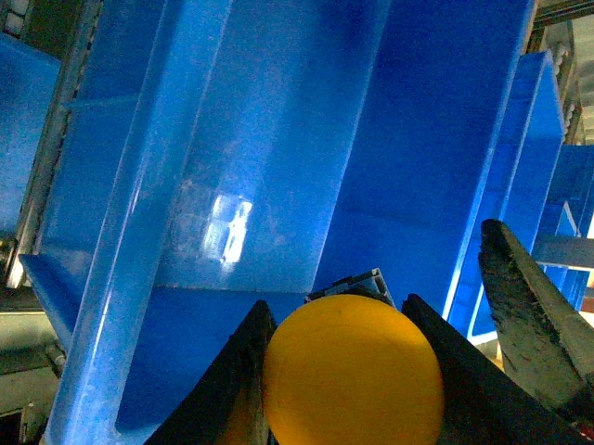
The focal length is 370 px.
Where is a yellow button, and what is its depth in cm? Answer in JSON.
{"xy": [352, 380], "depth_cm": 7.2}
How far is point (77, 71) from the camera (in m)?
0.294
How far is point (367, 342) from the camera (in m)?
0.074
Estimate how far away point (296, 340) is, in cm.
7.6
